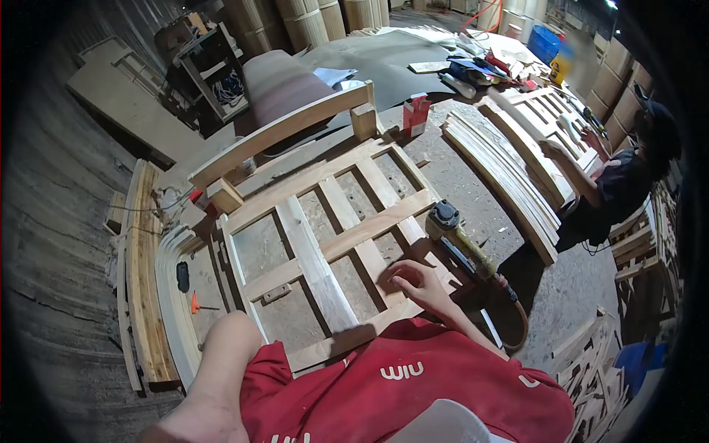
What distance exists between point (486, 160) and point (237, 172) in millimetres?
914

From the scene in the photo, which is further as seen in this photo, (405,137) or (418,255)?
(405,137)

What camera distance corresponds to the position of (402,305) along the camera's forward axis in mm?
518

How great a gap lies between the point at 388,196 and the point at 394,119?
1.209 feet

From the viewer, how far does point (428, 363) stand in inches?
10.34

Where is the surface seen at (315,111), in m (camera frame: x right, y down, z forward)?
(-0.099, -0.345, 0.607)

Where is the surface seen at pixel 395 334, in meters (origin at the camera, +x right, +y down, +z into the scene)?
(0.091, 0.207, 0.400)

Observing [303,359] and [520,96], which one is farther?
[520,96]

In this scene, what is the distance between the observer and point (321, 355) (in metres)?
0.495

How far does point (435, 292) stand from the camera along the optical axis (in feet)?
1.119

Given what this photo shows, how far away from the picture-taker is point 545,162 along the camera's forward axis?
0.647 m

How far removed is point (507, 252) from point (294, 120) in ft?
2.476

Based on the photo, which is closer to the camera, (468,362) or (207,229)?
(468,362)

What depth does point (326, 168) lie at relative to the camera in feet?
2.289

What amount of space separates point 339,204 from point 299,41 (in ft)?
5.903

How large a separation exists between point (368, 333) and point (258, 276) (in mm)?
346

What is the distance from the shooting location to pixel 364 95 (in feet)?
2.024

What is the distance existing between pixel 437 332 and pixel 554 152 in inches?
31.52

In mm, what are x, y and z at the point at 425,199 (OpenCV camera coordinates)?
(217, -80, 612)

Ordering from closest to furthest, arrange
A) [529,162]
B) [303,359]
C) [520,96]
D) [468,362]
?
[468,362]
[303,359]
[529,162]
[520,96]

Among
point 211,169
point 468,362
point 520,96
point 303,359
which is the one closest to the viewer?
point 468,362

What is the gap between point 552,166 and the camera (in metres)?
0.630

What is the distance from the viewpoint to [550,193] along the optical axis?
24.12 inches
